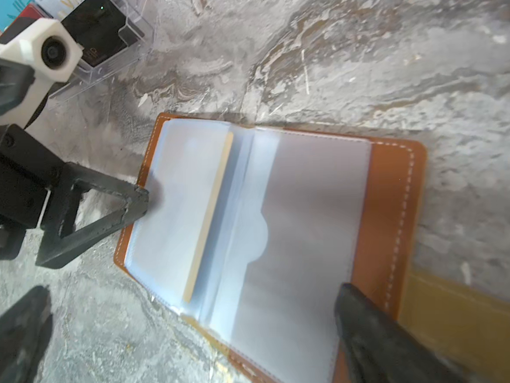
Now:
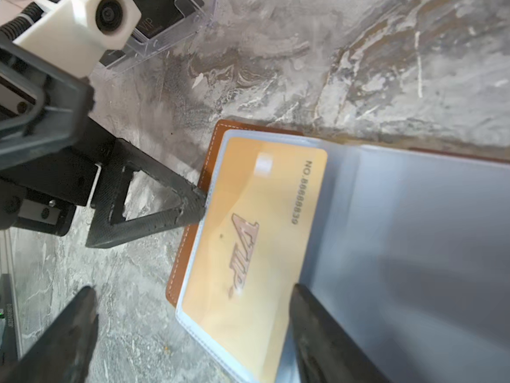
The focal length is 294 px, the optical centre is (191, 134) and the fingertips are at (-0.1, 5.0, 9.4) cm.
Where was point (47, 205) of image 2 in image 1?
out of view
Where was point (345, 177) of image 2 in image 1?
[244, 151]
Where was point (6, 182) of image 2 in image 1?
out of view
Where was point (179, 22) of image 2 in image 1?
[122, 51]
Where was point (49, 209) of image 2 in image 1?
out of view
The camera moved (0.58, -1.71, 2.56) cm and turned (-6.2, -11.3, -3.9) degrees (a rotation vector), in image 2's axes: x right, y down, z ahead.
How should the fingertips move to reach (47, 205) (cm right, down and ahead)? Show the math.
In image 1: out of view, so can't triangulate
Estimated depth ≈ 17.2 cm
Right of the camera ≈ -8.4 cm
Down from the camera ≈ 3.9 cm
Offset = (right, down, depth) - fingertips = (-8.4, 3.9, 17.2) - (-0.1, 5.0, 9.4) = (-8.3, -1.1, 7.8) cm
Would the fingertips close on that exact spot? no
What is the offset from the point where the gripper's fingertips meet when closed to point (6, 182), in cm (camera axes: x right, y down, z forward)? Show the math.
In image 1: out of view, so can't triangulate
Estimated depth ≈ 13.5 cm
Right of the camera = (x - centre x) · depth / focal length = (6 - 191) · 13.5 / 294 = -8.5 cm
Down from the camera = (y - centre y) · depth / focal length = (182 - 134) · 13.5 / 294 = 2.2 cm
Offset = (right, down, depth) - fingertips = (-8.5, 2.2, 13.5) - (-0.1, 5.0, 9.4) = (-8.4, -2.8, 4.1) cm
Would the fingertips close on that exact spot? no
